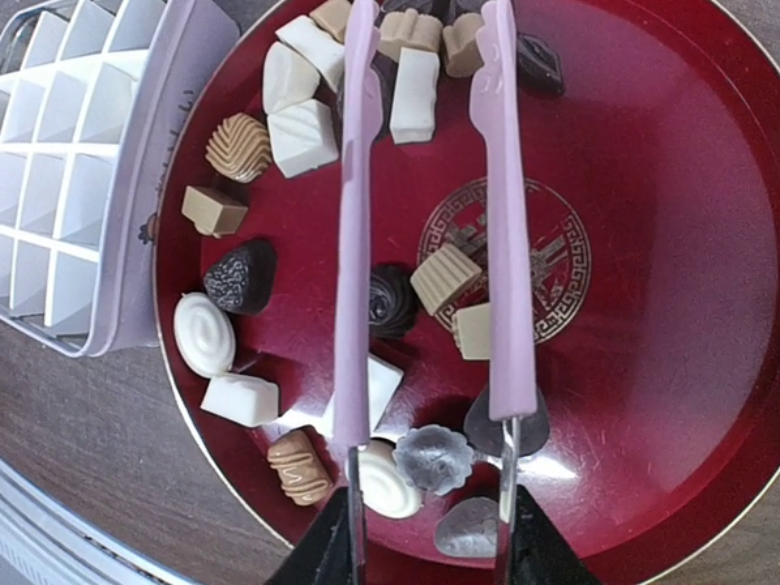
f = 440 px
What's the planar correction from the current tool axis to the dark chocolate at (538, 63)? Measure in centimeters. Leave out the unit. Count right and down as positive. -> (4.4, -9.8)
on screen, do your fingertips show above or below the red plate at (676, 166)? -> below
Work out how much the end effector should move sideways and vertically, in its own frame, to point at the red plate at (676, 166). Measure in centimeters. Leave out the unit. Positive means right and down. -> (10.6, -6.1)
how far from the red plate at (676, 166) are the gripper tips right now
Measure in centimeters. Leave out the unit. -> 16.2
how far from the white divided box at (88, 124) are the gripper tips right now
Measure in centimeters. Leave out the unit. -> 21.0
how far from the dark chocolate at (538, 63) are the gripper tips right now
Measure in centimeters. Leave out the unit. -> 16.0
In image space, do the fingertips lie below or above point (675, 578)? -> above
